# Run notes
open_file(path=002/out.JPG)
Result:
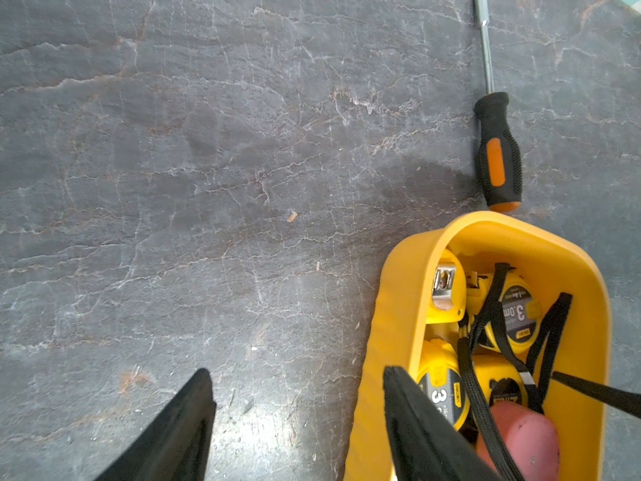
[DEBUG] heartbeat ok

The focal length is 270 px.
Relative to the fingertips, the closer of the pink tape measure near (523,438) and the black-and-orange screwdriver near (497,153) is the pink tape measure.
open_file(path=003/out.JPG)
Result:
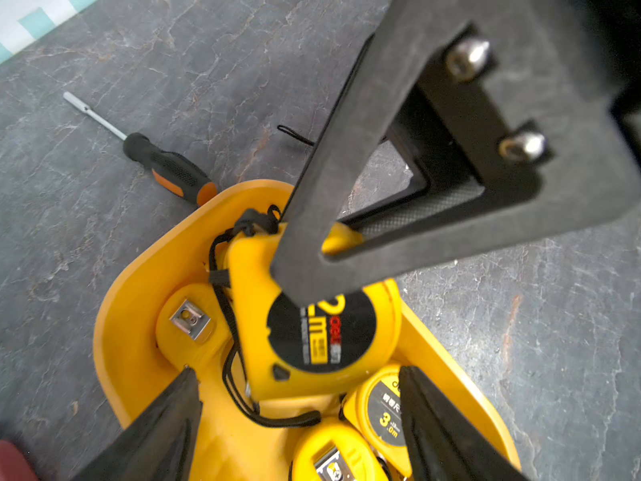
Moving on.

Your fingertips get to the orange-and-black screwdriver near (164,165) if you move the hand 11.2 centimeters left, 3.2 centimeters up and 16.8 centimeters forward.
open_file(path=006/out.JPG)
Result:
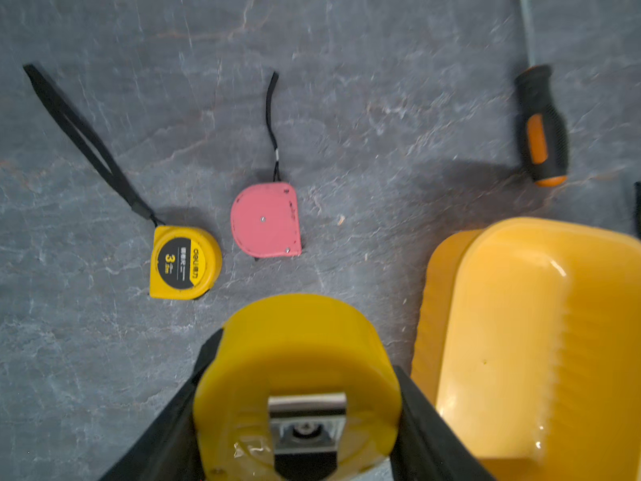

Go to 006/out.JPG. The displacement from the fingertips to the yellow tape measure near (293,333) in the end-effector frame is 0.1 centimeters left, 3.6 centimeters up and 1.2 centimeters back.
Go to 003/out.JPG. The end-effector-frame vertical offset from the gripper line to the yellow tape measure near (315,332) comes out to 2.4 centimeters up.
